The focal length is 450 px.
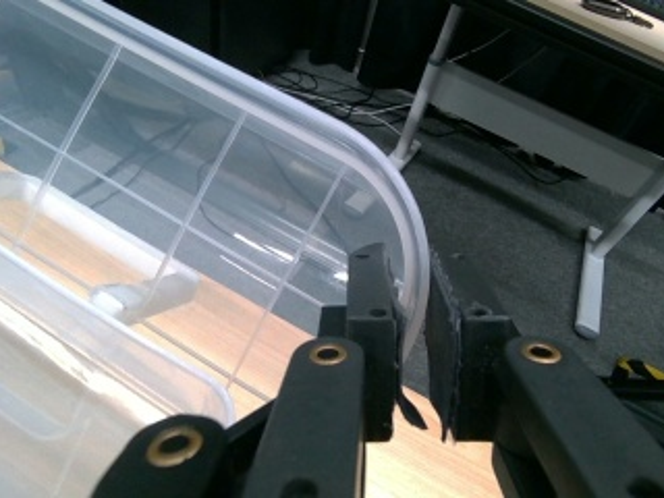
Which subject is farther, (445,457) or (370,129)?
(370,129)

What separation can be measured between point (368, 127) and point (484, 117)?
463mm

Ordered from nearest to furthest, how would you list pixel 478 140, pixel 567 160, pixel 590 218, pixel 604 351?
1. pixel 604 351
2. pixel 567 160
3. pixel 590 218
4. pixel 478 140

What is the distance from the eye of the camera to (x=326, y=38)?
1.875m

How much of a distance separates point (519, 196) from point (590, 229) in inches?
10.68

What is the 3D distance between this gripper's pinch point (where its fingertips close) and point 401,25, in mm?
1818

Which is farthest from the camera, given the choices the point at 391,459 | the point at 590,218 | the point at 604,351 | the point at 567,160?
the point at 590,218

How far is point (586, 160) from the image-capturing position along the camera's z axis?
1325mm

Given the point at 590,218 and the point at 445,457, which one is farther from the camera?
the point at 590,218

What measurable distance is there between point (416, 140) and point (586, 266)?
771mm

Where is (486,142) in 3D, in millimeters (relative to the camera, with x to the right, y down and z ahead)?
(644, -444, 1826)

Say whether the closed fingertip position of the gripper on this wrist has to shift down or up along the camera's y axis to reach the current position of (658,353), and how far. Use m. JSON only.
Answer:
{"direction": "down", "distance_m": 0.307}

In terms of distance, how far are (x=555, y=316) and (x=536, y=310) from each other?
0.060m

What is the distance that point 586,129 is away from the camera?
4.182 feet

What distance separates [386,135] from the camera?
1.694m

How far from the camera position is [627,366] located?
1.166m

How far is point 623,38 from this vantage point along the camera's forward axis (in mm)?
723

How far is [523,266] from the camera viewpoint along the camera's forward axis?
1.388 metres

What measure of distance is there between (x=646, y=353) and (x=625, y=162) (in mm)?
570

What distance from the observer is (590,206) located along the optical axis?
5.517ft

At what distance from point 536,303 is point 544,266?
0.172m

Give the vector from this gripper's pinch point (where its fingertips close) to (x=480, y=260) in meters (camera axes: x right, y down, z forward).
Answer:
(0.444, 0.029, 1.257)

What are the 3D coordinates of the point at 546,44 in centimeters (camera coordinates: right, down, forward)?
(36.0, -34.3, 72.6)

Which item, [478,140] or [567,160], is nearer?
[567,160]

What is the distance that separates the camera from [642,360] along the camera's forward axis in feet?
4.046

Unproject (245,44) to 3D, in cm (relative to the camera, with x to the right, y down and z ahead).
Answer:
(-28.0, -67.3, 150.7)
